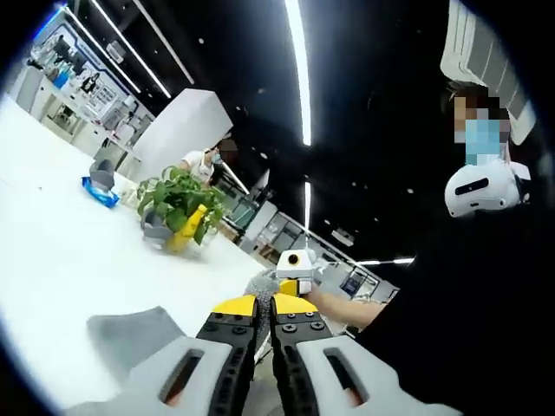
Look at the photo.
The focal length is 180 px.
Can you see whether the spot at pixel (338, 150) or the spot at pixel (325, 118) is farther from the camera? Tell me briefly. That's the spot at pixel (338, 150).
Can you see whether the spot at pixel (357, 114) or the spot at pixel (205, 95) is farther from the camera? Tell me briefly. That's the spot at pixel (205, 95).
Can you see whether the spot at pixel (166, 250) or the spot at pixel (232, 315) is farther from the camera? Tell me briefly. That's the spot at pixel (166, 250).
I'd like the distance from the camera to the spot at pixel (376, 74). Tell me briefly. 1.26m or so.
